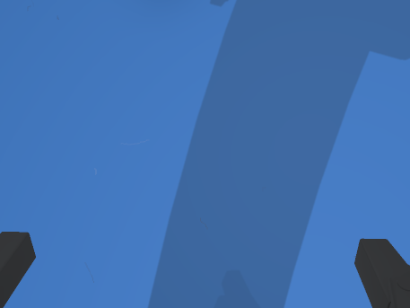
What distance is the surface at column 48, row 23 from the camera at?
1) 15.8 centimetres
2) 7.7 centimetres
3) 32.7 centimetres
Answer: 3) 32.7 centimetres
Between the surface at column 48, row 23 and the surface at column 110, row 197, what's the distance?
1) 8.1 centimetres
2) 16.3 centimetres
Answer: 2) 16.3 centimetres
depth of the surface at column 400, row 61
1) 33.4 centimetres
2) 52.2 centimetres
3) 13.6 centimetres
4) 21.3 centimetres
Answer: 4) 21.3 centimetres
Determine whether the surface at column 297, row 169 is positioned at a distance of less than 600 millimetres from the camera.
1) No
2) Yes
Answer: 2) Yes
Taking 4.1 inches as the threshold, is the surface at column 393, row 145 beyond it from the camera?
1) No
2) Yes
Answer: 2) Yes
